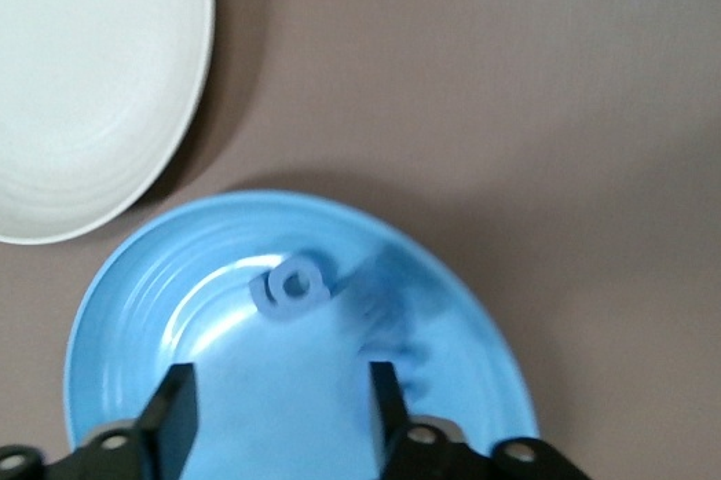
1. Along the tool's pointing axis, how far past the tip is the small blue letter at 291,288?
About 56 mm
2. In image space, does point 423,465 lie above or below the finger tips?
Below
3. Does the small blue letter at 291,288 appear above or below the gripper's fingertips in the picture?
Above
